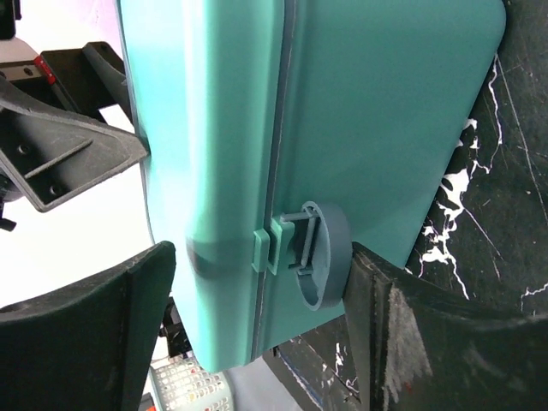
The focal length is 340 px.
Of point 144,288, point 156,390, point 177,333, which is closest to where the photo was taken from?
point 144,288

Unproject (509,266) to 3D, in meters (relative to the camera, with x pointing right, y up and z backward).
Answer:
(0.127, -0.031, -0.180)

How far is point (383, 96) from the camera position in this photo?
13.8 cm

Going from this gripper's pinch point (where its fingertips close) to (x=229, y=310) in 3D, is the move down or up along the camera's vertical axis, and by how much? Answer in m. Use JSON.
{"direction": "down", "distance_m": 0.033}

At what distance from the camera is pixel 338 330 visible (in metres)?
0.345

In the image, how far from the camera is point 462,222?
7.84 inches

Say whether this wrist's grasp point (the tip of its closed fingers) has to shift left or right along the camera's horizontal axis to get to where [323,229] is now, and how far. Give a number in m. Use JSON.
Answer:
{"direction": "right", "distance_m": 0.027}

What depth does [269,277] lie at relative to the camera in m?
0.163

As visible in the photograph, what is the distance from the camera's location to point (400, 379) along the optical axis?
0.271 feet

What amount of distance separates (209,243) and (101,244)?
2.263 ft

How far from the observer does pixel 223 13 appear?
9.4 cm

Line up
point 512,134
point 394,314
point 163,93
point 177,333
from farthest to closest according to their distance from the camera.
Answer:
point 177,333 → point 512,134 → point 163,93 → point 394,314

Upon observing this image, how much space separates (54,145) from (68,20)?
1.765 ft

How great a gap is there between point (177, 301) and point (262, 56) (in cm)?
16.8

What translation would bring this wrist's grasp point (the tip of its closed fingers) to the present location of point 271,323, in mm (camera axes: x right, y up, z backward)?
(7, -47, -38)

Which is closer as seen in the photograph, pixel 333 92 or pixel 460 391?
pixel 460 391

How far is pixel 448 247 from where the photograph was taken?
0.694 ft

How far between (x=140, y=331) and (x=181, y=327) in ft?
1.361

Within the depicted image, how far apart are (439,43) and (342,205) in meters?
0.080

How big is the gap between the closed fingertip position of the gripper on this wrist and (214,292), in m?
0.030

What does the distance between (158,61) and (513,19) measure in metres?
0.162

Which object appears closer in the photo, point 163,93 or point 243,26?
point 243,26

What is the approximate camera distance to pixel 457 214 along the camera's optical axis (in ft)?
0.661

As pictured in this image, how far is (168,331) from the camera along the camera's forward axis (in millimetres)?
484

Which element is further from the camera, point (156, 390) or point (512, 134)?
point (156, 390)

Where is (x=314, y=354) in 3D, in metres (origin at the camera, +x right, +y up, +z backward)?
(0.048, -0.176, -0.405)

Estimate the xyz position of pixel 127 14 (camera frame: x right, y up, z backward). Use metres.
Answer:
(-0.077, 0.101, -0.173)
